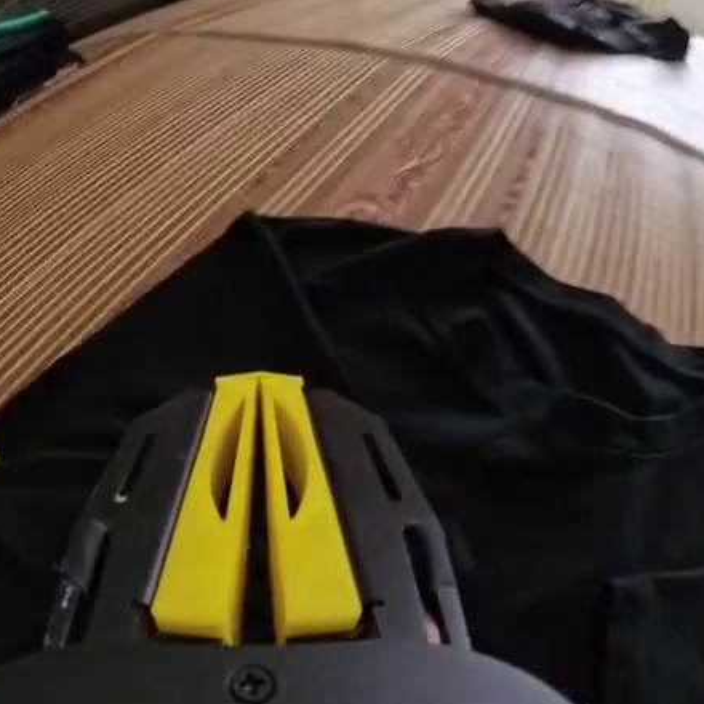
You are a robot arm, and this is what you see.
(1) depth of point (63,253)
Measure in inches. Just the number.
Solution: 16.8
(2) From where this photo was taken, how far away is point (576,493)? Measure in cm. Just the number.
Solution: 28.7
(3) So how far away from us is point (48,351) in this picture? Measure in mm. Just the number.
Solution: 353
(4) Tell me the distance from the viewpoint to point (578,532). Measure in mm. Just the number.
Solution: 273
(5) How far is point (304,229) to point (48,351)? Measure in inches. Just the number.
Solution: 10.8
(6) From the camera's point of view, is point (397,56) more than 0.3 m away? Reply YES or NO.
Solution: YES
